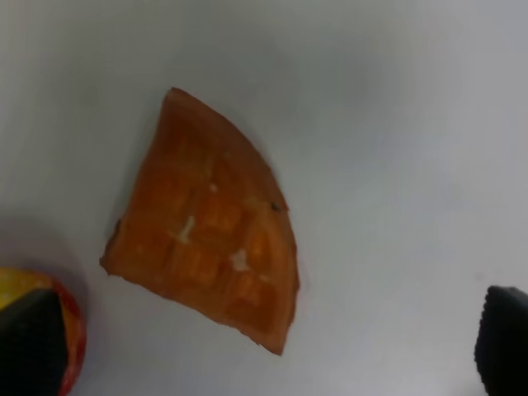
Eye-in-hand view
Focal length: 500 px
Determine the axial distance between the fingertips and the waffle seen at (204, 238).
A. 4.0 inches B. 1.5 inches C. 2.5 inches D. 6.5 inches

C.

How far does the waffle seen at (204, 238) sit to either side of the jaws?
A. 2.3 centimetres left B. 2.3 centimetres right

A.

